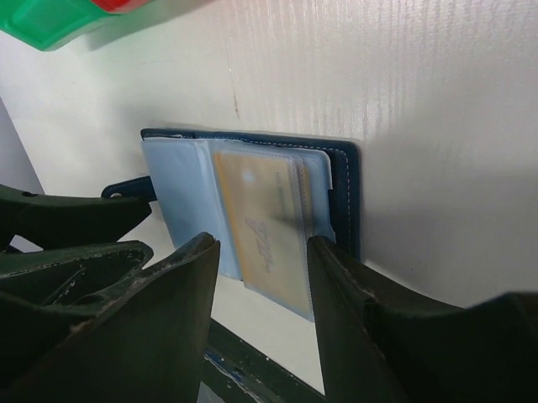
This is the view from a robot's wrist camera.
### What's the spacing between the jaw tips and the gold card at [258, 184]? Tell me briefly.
28 mm in a straight line.

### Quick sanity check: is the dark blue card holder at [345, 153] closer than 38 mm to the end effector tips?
No.

